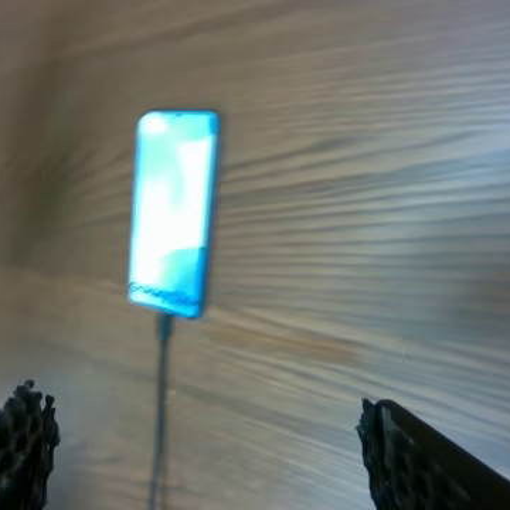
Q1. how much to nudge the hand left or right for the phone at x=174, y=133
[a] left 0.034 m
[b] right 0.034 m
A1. [a] left 0.034 m

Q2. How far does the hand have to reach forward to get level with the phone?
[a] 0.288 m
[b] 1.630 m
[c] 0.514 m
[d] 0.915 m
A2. [a] 0.288 m

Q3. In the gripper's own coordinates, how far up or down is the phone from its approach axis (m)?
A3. Up 0.008 m.

